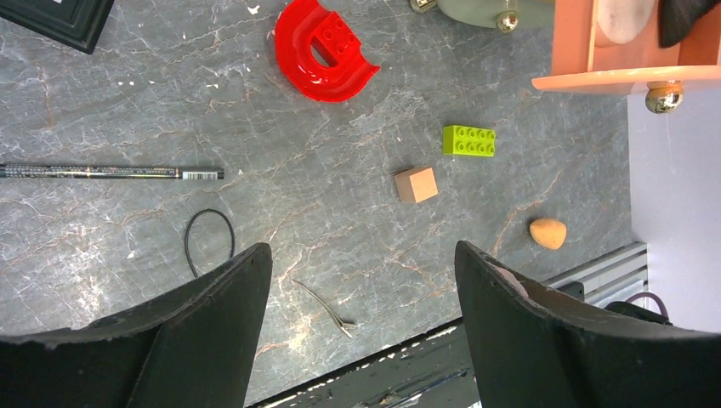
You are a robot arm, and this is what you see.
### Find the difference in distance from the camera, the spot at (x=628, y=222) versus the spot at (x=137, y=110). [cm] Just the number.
35.1

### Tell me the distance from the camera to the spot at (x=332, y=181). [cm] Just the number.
36.2

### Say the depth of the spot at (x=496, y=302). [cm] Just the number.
10.1

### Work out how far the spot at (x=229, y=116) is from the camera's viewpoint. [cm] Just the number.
31.3

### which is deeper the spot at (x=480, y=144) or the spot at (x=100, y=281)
spot at (x=480, y=144)

